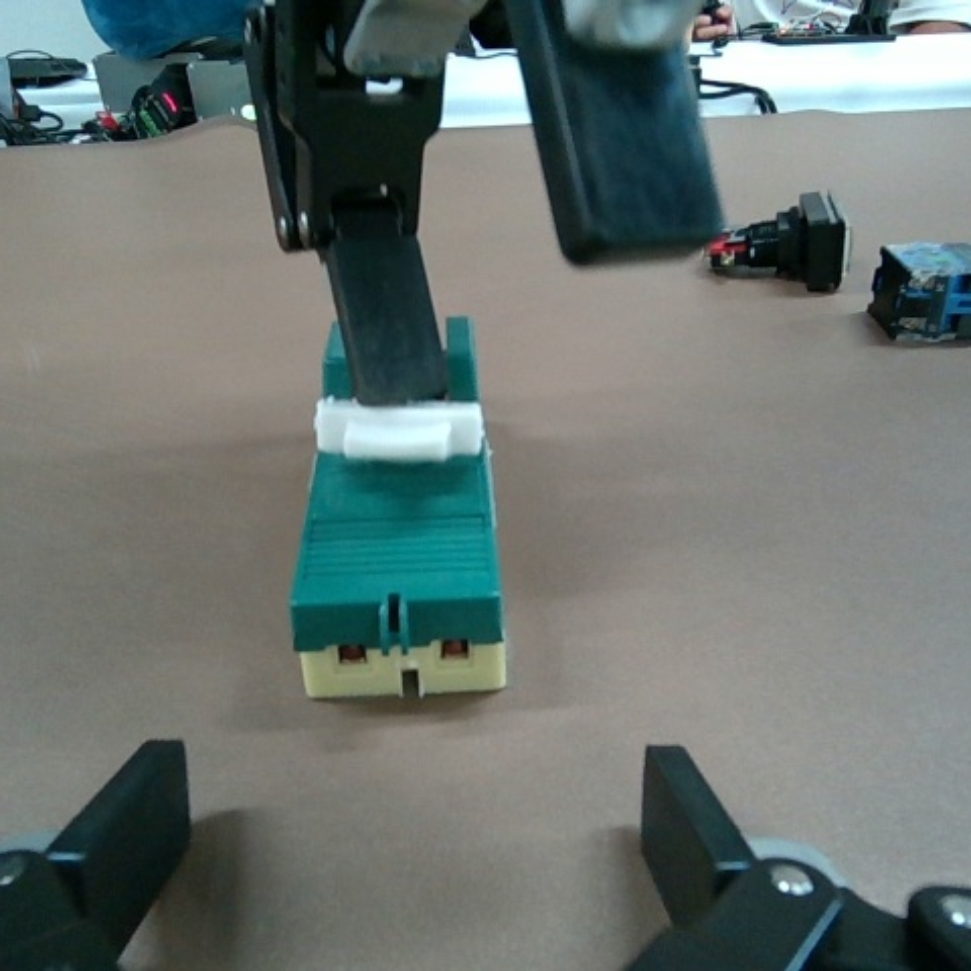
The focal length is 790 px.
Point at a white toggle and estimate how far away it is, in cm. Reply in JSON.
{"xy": [397, 429], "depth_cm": 18.0}
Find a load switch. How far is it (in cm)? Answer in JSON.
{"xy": [401, 547], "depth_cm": 17.0}
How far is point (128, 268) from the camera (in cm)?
40.8
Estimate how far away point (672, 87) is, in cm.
12.6
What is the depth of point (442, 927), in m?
0.133
